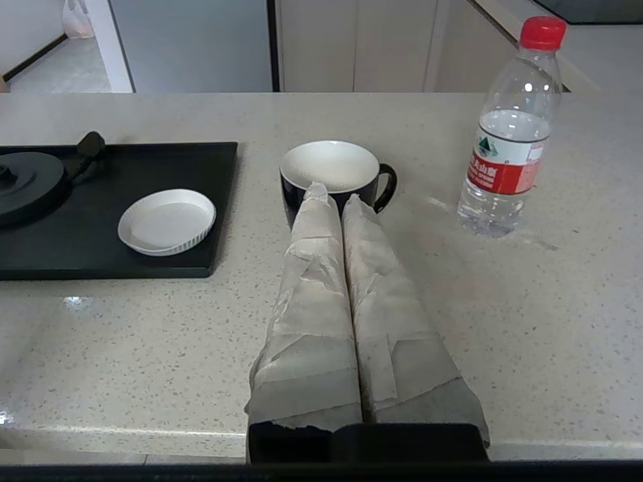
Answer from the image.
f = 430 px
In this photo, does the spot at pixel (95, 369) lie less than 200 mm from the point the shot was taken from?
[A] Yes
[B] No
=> B
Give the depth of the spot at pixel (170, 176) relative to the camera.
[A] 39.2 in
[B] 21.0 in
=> B
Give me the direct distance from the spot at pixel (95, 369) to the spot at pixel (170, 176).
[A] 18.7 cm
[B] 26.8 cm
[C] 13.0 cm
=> B
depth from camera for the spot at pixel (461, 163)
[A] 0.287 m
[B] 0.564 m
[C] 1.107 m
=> B
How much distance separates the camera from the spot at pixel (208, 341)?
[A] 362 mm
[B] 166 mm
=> A
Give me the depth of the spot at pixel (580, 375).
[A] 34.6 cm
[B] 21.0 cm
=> A
